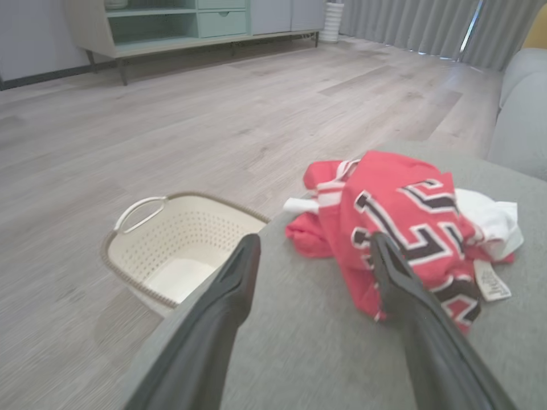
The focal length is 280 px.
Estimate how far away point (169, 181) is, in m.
0.887
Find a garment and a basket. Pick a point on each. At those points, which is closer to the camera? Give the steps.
Garment: at (388, 194), depth: about 16.9 cm
Basket: at (162, 254), depth: about 62.3 cm
Compare the depths: 16.9 < 62.3
Closer: garment
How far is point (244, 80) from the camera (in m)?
1.738
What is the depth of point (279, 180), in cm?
95.2
